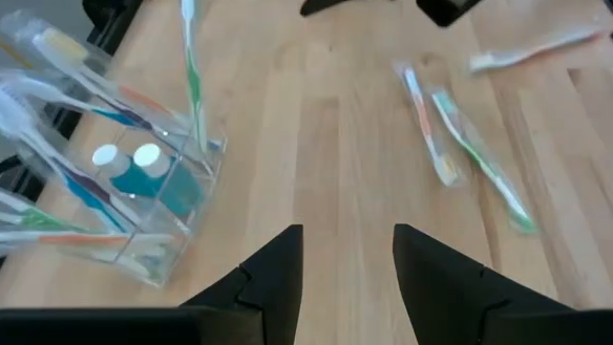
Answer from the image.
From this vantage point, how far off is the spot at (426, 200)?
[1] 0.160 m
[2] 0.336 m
2
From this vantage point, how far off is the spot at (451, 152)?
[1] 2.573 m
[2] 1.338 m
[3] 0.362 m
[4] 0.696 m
3
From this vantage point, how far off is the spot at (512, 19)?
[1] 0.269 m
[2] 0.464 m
2
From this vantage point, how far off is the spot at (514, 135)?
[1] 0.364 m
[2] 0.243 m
1
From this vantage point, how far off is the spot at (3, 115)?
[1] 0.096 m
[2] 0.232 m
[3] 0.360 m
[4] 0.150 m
2
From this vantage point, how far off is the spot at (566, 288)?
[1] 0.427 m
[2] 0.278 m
2
